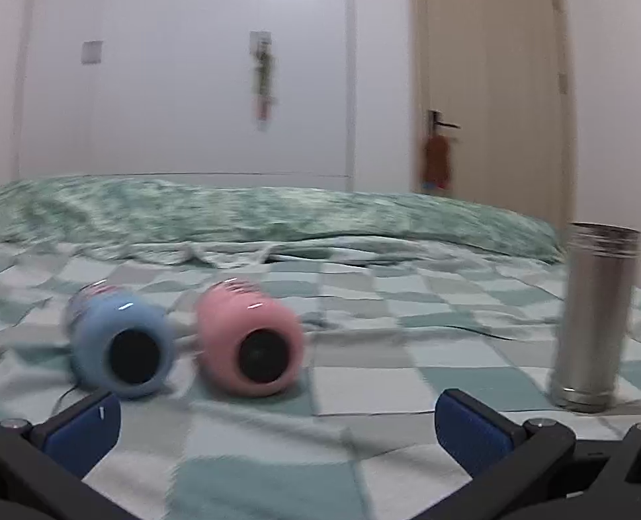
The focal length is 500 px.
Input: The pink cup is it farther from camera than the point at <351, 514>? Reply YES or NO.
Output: YES
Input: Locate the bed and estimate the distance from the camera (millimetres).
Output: <347, 465>, 265 millimeters
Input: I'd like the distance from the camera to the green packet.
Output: I can't find the green packet in this picture.
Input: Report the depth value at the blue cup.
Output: roughly 341 millimeters
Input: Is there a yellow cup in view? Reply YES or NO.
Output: NO
